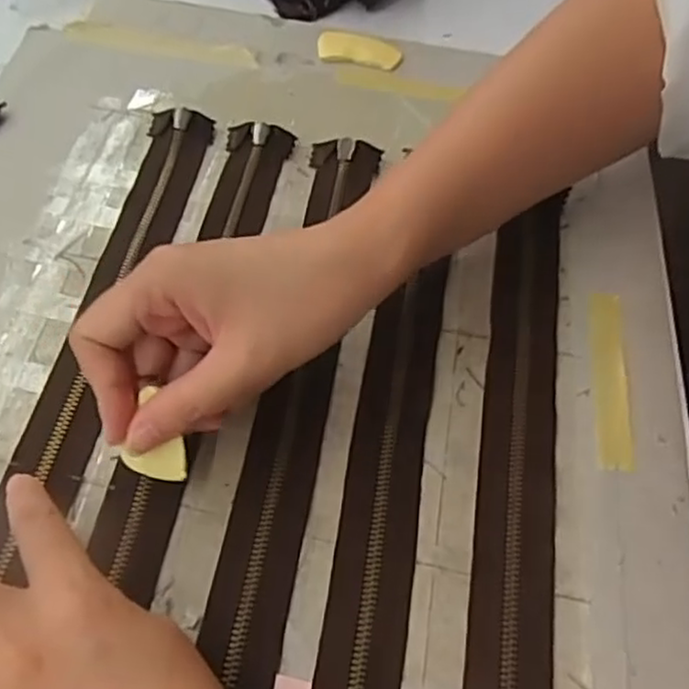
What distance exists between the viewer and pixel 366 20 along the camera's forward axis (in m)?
0.494

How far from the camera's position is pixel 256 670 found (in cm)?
26.3

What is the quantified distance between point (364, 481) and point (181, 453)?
0.082 m

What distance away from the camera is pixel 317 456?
317mm

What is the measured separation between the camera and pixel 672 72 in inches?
13.15

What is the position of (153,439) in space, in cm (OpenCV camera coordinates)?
(-7.6, 3.8, 27.2)

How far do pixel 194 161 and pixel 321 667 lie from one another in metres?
0.276

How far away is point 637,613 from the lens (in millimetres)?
295

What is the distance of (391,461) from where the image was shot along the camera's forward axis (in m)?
0.320

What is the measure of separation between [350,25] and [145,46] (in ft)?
0.451

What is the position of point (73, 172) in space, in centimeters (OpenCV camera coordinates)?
(-15.3, -9.7, 38.5)

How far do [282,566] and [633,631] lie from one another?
138mm

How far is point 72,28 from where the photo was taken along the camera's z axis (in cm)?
44.7

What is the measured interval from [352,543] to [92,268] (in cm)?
18.9

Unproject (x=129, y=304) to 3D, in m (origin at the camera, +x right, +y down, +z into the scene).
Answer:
(-0.083, -0.015, 0.263)

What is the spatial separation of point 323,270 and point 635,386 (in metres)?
0.172

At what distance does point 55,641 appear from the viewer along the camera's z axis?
21.0cm

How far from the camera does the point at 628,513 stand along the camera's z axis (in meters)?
0.318
